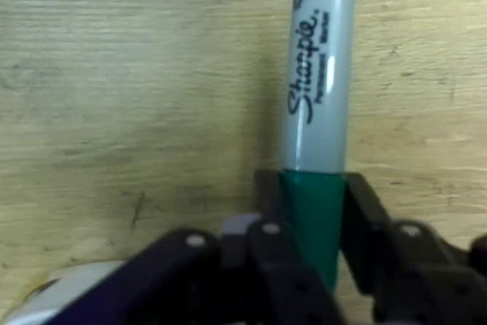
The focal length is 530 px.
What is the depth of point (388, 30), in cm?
28.5
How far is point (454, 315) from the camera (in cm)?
9.2
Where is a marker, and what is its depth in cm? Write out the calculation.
Position in the image: (319, 64)
Endpoints: (287, 88), (349, 92)
Size in pixels = √((349 − 287)² + (92 − 88)²) = 62 px
Physical size ≈ 1.9 cm
Distance = focal length × physical size ÷ size in pixels = 530 × 1.9 ÷ 62 = 16.2 cm
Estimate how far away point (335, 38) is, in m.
0.160
